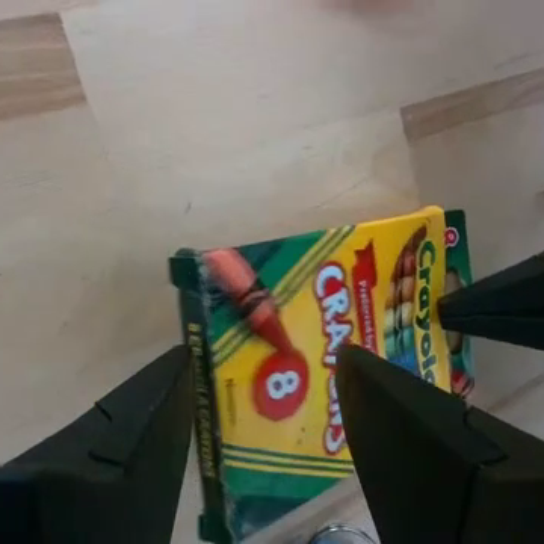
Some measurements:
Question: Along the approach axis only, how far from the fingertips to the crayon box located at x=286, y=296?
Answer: 1.7 cm

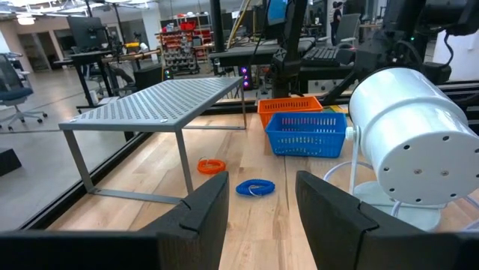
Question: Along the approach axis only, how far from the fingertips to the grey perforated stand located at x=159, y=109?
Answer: 28.9 cm

